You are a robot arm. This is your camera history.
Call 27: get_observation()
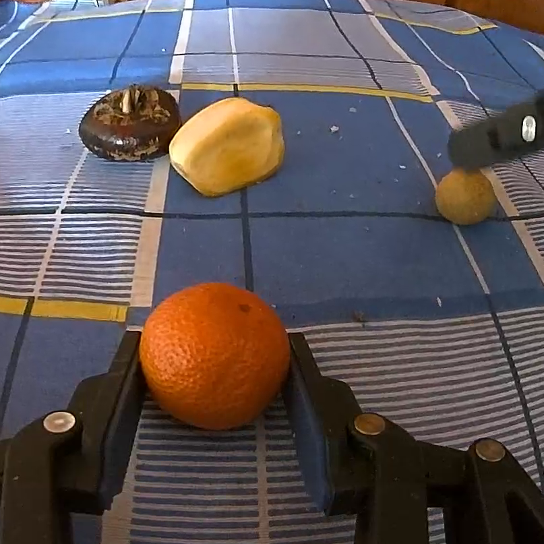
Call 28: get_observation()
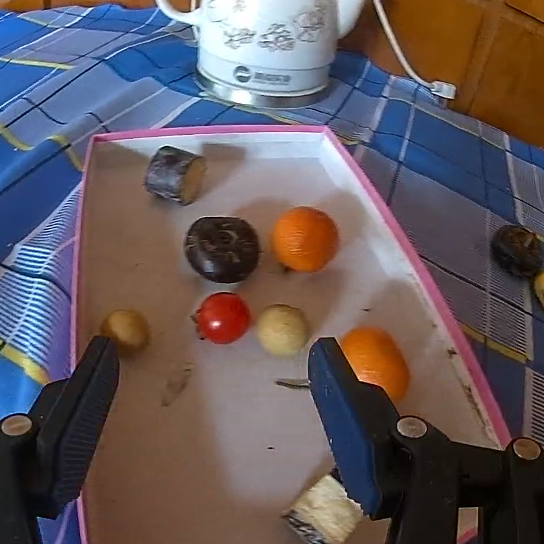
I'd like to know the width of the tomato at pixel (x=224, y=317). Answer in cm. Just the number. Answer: 2.7
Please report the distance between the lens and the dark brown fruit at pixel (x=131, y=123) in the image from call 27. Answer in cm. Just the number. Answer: 17.8
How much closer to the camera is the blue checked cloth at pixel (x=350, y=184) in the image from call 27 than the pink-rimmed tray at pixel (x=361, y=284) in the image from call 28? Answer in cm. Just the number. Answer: 6.0
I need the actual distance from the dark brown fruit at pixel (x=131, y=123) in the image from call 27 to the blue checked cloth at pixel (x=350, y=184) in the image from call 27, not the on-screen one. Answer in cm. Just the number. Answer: 10.2
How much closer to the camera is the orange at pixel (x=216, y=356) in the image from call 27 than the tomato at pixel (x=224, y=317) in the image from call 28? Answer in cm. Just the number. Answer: 10.5
